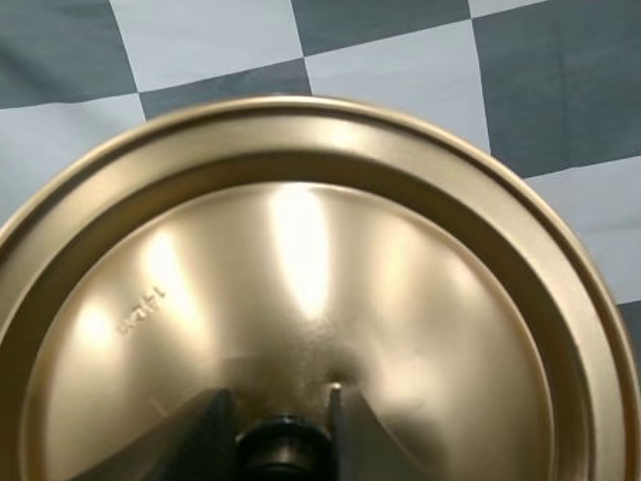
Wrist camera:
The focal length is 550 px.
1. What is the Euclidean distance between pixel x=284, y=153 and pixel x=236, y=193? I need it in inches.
0.7
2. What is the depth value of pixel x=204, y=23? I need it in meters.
0.517
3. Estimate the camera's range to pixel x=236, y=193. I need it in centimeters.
16.7
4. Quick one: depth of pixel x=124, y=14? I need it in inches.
20.3
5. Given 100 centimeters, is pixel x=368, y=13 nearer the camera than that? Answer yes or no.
yes
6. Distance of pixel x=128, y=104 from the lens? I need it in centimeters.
53.3
